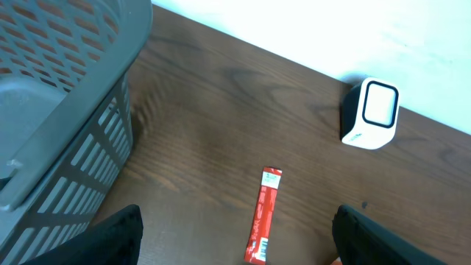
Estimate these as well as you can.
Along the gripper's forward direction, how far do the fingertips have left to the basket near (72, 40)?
About 7.6in
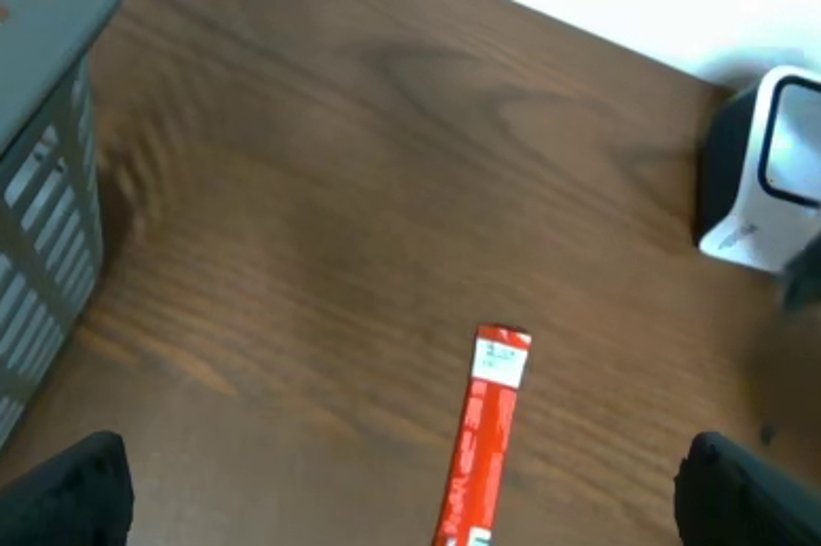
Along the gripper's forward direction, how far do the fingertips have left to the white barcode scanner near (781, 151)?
About 14.2in
